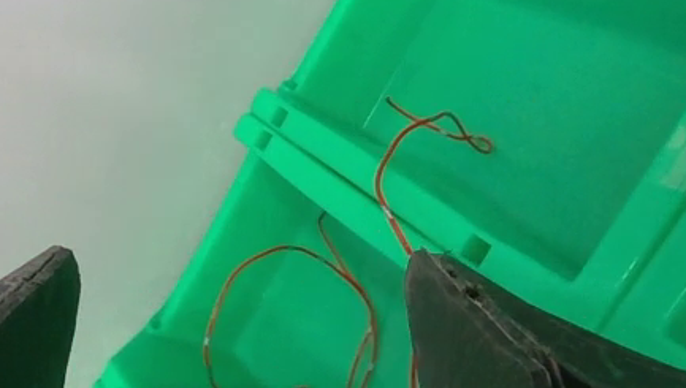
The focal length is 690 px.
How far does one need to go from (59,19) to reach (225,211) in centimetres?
10.5

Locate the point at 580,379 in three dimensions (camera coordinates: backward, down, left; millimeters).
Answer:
(-81, 21, -26)

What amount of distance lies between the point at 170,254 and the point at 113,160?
6.1 centimetres

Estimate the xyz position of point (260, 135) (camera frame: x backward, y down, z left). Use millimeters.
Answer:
(-238, -21, 29)

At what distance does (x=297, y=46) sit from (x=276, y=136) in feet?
0.323

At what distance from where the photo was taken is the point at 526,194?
259 millimetres

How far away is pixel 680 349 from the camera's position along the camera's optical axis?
14.9cm

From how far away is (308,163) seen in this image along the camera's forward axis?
221mm

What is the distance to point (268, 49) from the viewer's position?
1.011 ft

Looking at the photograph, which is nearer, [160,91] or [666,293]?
[666,293]

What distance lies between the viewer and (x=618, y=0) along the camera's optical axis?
0.837 feet

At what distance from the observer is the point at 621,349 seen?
96 mm

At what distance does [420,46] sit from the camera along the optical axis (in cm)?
30.3

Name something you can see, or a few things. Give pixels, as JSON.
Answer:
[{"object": "red cable", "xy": [339, 322]}]

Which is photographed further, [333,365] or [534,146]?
[333,365]

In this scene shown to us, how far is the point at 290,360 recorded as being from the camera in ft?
1.002

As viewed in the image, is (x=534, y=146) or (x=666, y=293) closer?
(x=666, y=293)

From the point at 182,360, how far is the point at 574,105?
18.8cm
